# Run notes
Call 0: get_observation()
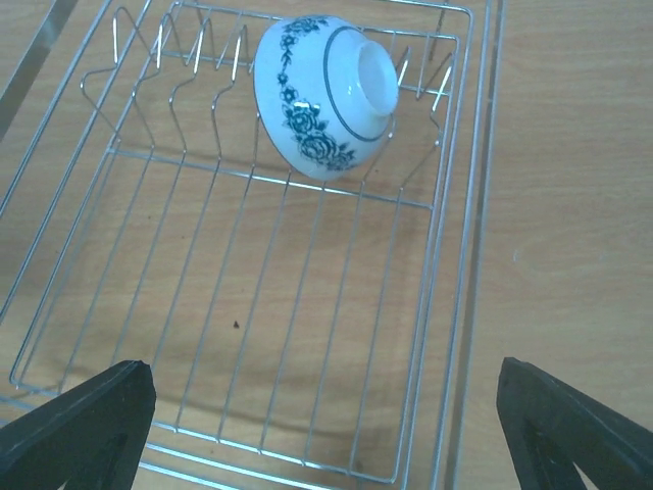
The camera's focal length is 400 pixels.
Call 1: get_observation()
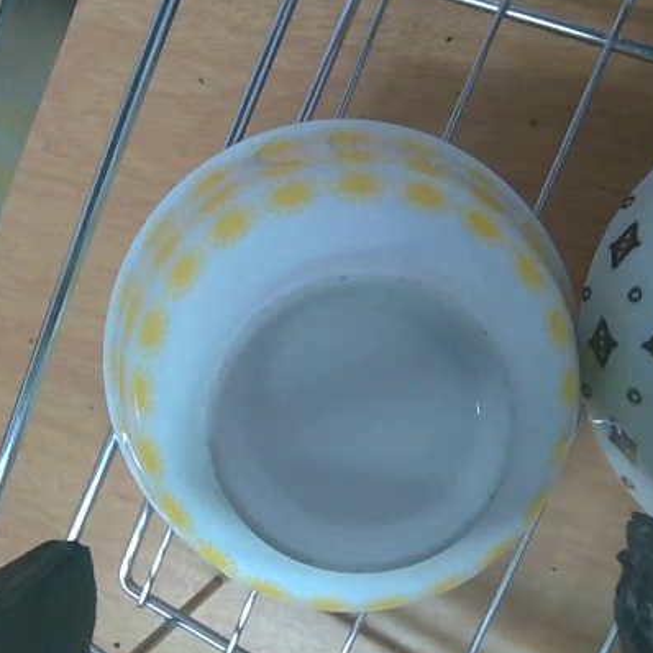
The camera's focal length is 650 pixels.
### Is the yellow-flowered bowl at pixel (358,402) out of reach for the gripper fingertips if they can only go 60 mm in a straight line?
nope

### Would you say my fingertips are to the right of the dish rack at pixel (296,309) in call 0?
yep

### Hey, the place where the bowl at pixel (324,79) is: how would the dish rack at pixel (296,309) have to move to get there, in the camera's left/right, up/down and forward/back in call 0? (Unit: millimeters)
right by 22 mm, then up by 153 mm, then back by 69 mm

